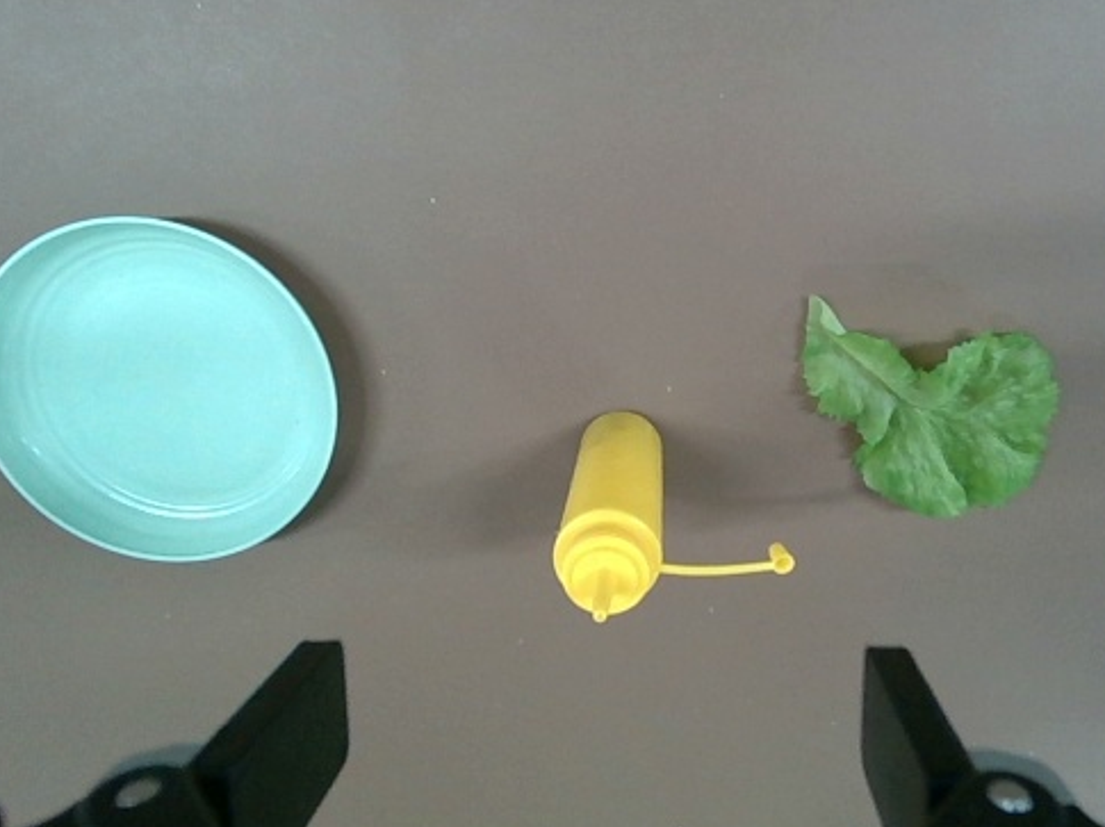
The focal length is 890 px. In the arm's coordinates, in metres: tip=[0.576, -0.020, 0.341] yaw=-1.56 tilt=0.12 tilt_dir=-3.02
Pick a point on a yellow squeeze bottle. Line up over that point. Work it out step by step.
Yellow squeeze bottle: at (611, 534)
Spot straight below the gripper: (636, 310)
Gap right in the picture ~ -0.011 m
Gap up in the picture ~ -0.070 m
Picture right, in the arm's axes = (cos(yaw), sin(yaw)) = (cos(-1.56), sin(-1.56)) = (0.011, -1.000)
Picture up, in the arm's axes = (-sin(yaw), cos(yaw)) = (1.000, 0.011)
Move = gap right * picture right + gap up * picture up = -0.011 * (0.011, -1.000) + (-0.070) * (1.000, 0.011) = (-0.070, 0.010) m
Target = tip + move = (0.576, -0.020) + (-0.070, 0.010) = (0.506, -0.010) m
Distance to move = sqrt((-0.070)**2 + 0.010**2) = 0.071 m
Lined up to begin with (within 0.02 m)? 0.071 >= 0.02, so no
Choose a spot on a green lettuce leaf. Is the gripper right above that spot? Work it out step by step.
Green lettuce leaf: at (951, 434)
Spot straight below the gripper: (636, 310)
Gap right in the picture ~ 0.180 m
Gap up in the picture ~ -0.075 m
Picture right, in the arm's axes = (cos(yaw), sin(yaw)) = (cos(-1.56), sin(-1.56)) = (0.011, -1.000)
Picture up, in the arm's axes = (-sin(yaw), cos(yaw)) = (1.000, 0.011)
Move = gap right * picture right + gap up * picture up = 0.180 * (0.011, -1.000) + (-0.075) * (1.000, 0.011) = (-0.073, -0.181) m
Target = tip + move = (0.576, -0.020) + (-0.073, -0.181) = (0.503, -0.201) m
Distance to move = sqrt((-0.073)**2 + (-0.181)**2) = 0.195 m
Lined up (within 0.02 m)? 0.195 >= 0.02, so no
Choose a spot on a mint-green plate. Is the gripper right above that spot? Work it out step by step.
Mint-green plate: at (151, 388)
Spot straight below the gripper: (636, 310)
Gap right in the picture ~ -0.276 m
Gap up in the picture ~ -0.040 m
Picture right, in the arm's axes = (cos(yaw), sin(yaw)) = (cos(-1.56), sin(-1.56)) = (0.011, -1.000)
Picture up, in the arm's axes = (-sin(yaw), cos(yaw)) = (1.000, 0.011)
Move = gap right * picture right + gap up * picture up = -0.276 * (0.011, -1.000) + (-0.040) * (1.000, 0.011) = (-0.043, 0.276) m
Target = tip + move = (0.576, -0.020) + (-0.043, 0.276) = (0.533, 0.256) m
Distance to move = sqrt((-0.043)**2 + 0.276**2) = 0.279 m
Lined up (within 0.02 m)? 0.279 >= 0.02, so no
